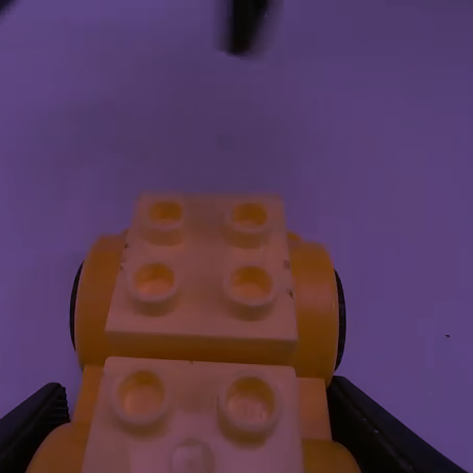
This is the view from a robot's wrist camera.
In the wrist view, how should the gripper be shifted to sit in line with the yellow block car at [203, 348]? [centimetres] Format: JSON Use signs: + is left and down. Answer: {"left_cm": -0.1, "down_cm": -2.7}
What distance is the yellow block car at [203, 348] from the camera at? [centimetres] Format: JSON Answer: {"answer_cm": 7.0}
